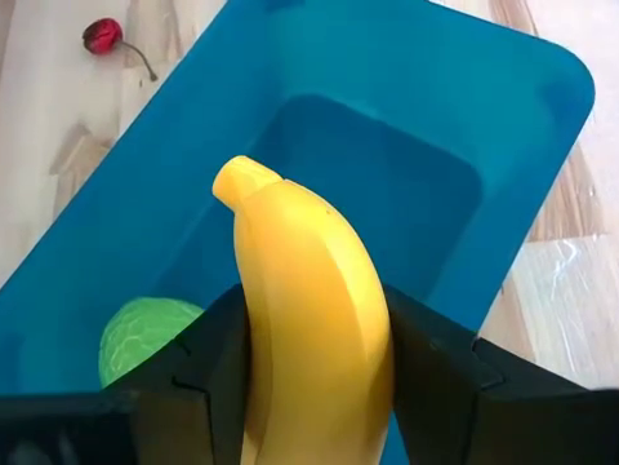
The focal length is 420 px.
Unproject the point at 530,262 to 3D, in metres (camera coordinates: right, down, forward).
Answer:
(0.092, 0.013, 0.180)

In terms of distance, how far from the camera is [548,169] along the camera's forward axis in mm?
139

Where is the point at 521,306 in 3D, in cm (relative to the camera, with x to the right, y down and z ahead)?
(8.5, 3.0, 17.5)

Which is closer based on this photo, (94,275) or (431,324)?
(431,324)

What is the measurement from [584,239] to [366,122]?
10.6 centimetres

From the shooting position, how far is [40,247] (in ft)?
0.404

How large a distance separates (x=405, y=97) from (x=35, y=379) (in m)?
0.174

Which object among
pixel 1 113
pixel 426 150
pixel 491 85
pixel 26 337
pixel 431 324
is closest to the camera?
pixel 431 324

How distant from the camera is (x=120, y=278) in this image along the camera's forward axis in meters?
0.160

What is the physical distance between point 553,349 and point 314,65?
155 mm

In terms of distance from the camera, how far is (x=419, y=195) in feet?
0.624

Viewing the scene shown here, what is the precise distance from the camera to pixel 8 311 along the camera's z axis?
0.121 metres

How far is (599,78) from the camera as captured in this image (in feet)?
0.671

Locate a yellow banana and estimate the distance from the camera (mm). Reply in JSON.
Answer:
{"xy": [304, 328], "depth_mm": 84}

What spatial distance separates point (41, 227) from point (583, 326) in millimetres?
247

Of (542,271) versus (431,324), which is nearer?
(431,324)

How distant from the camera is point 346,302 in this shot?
84mm

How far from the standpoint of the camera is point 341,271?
8.5 cm
